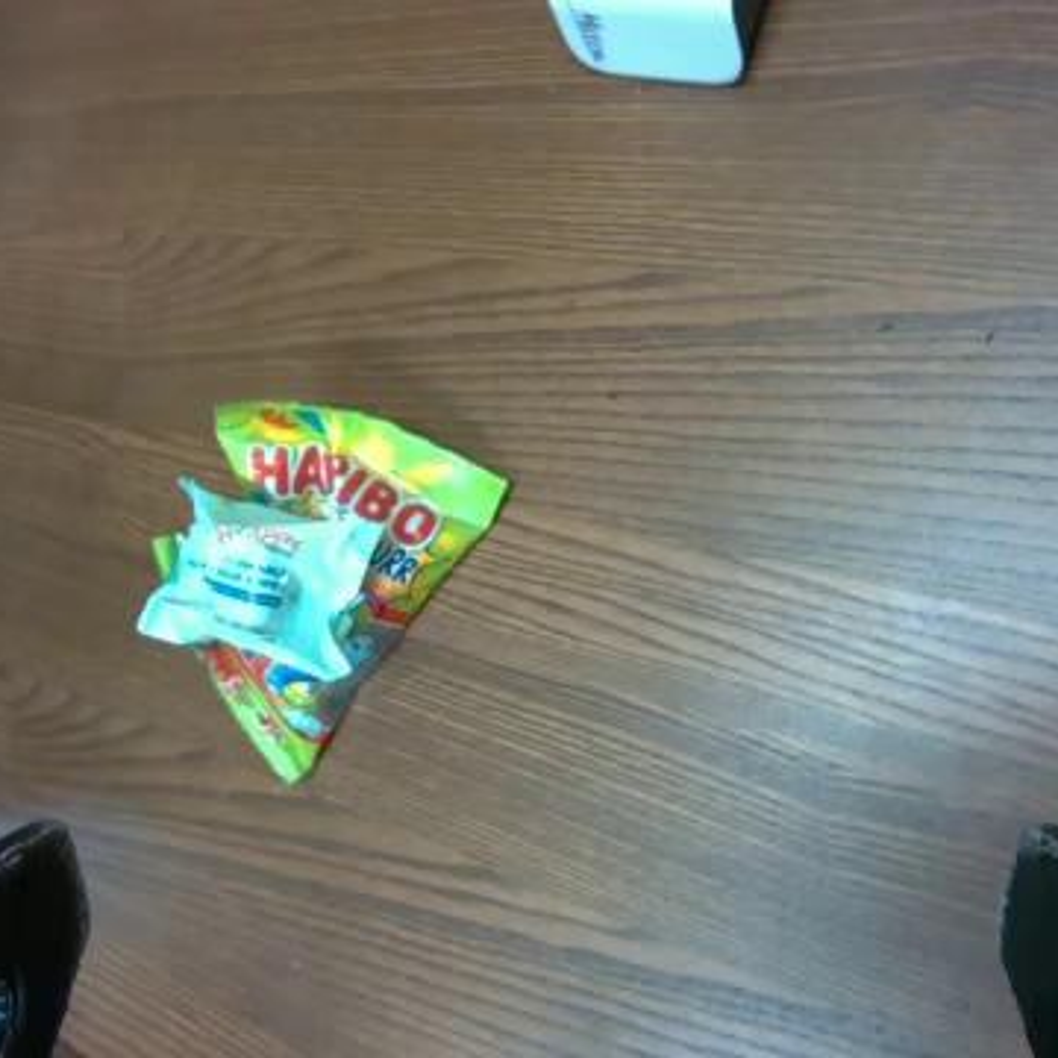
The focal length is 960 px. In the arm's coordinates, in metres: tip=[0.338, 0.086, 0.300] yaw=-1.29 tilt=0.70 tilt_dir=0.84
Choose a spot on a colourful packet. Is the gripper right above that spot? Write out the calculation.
Colourful packet: at (327, 465)
Spot straight below the gripper: (860, 719)
Error right in the picture ≈ -0.231 m
Error up in the picture ≈ 0.113 m
Picture right, in the arm's axes = (cos(yaw), sin(yaw)) = (cos(-1.29), sin(-1.29)) = (0.277, -0.961)
Picture up, in the arm's axes = (-sin(yaw), cos(yaw)) = (0.961, 0.277)
Move = error right × picture right + error up × picture up = -0.231 × (0.277, -0.961) + 0.113 × (0.961, 0.277) = (0.045, 0.253) m
Target = tip + move = (0.338, 0.086) + (0.045, 0.253) = (0.383, 0.339) m
Length of the move = √(0.045² + 0.253²) = 0.257 m
Lined up (within 0.02 m)? 0.257 ≥ 0.02, so no
